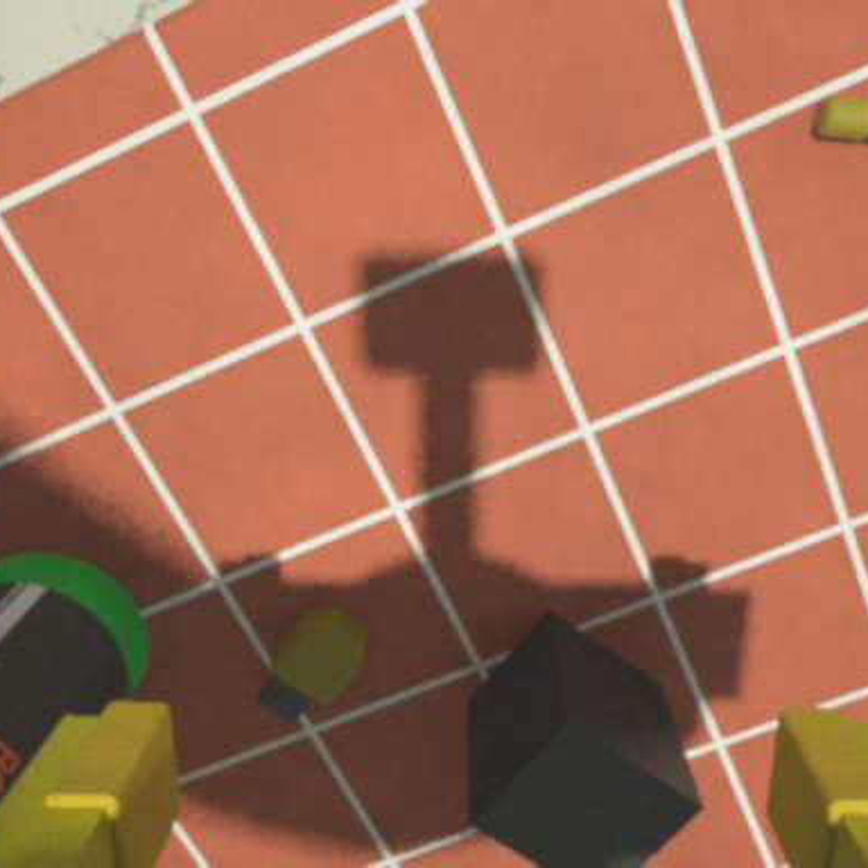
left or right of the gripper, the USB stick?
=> left
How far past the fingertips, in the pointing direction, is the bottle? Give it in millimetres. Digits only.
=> 41
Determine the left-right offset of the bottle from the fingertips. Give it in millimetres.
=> left by 96
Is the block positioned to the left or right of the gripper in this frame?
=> right
